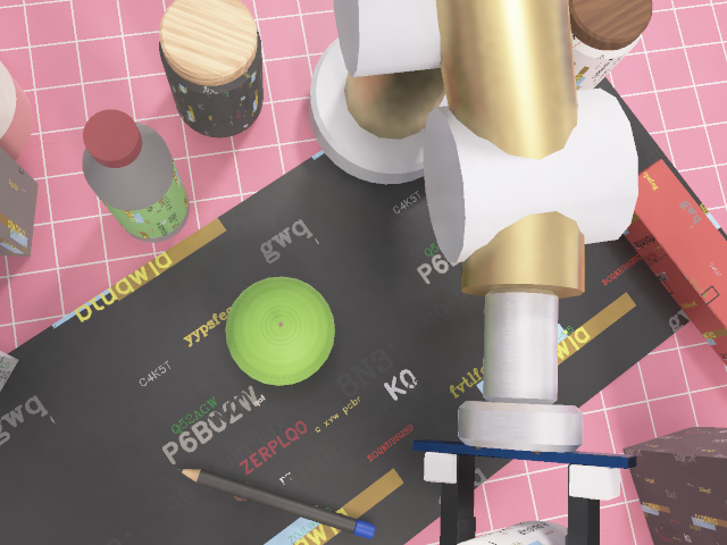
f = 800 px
Are the camera and point (226, 67) separated by more than 100 centimetres?
Answer:
nope
Looking at this photo, is the pen at (281, 502) farther from the camera than the bottle at (134, 176)?
Answer:
yep
When you look at this photo, can you tell me which of the two, point (353, 361) or the jar at (212, 65), is positioned farther away from the camera that took it?
Answer:
point (353, 361)
